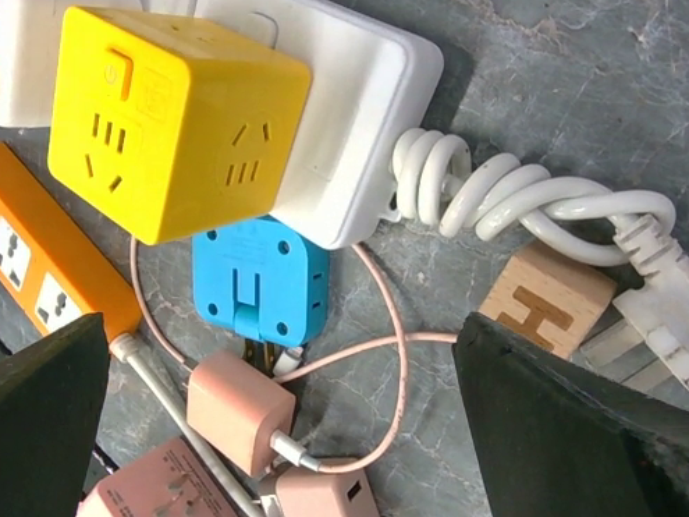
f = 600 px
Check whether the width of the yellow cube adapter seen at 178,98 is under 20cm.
Yes.
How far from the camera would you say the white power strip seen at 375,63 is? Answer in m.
Approx. 0.194m.
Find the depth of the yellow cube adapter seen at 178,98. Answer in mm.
Approx. 168mm.
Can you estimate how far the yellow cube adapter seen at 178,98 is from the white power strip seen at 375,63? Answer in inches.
Approx. 2.6in.
